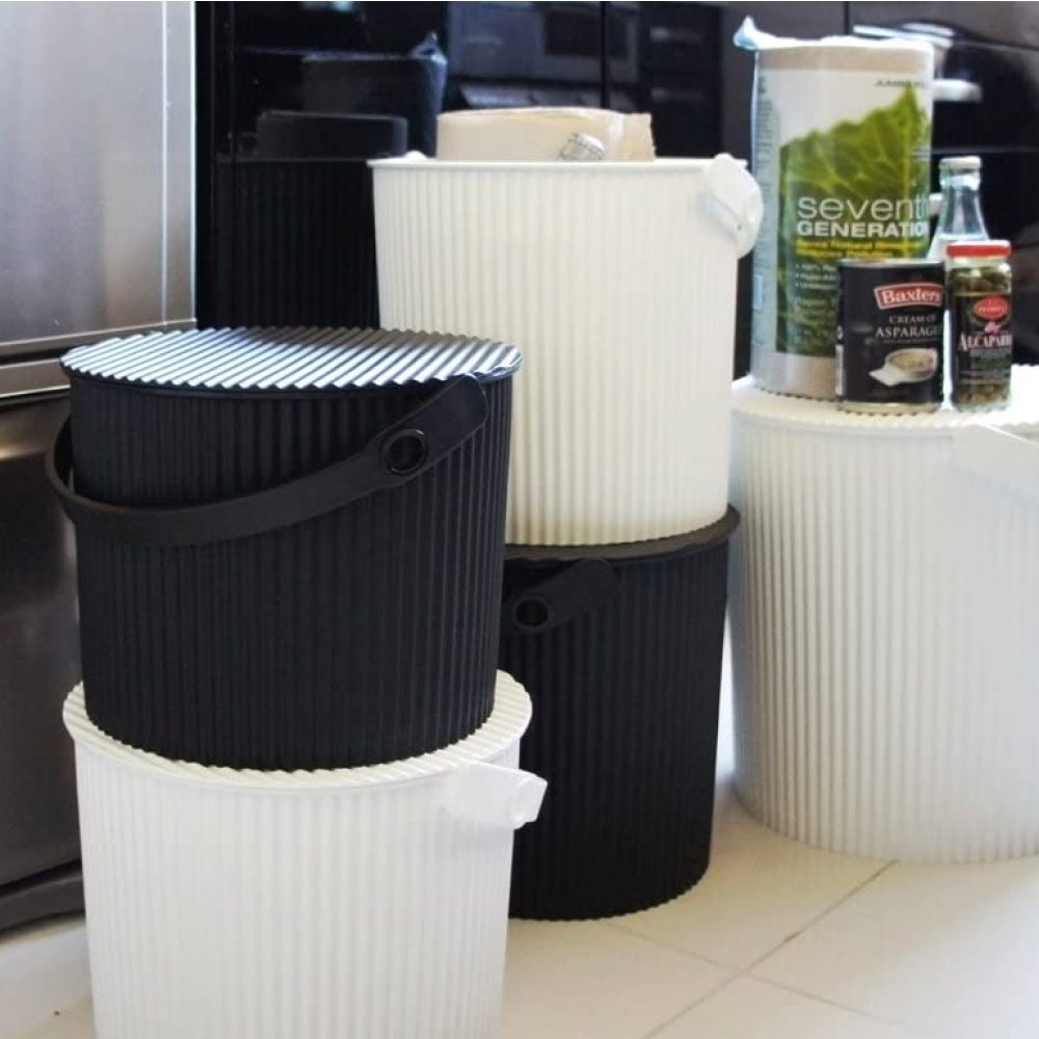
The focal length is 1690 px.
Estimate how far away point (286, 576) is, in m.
1.017
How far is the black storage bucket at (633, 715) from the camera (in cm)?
135.1
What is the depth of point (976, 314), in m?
1.416
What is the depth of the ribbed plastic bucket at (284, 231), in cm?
147.3
